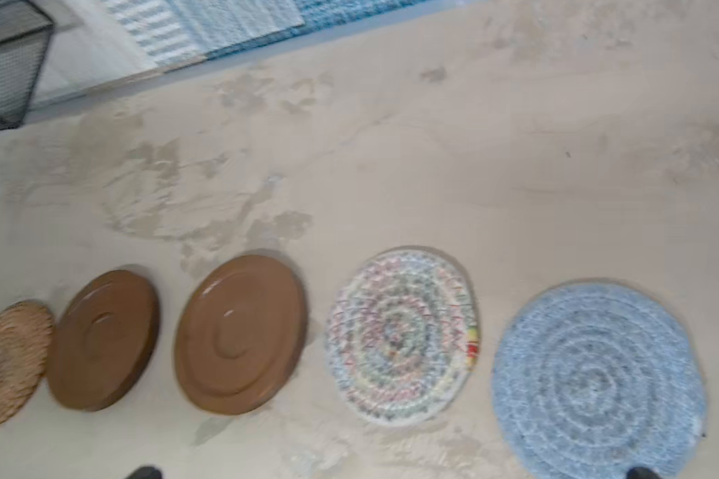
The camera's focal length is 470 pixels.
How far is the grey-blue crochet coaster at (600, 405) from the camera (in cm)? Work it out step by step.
Actual size ≈ 10.7 cm
Opposite edges: (503, 435), (689, 344)
Size in the image = sqrt((689 - 503)^2 + (435 - 344)^2) = 207 px
Depth = focal length * actual size / size in the image = 470 * 10.7 / 207 = 24.3 cm
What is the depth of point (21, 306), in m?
0.44
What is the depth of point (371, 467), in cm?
27.8
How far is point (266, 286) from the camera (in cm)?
34.6
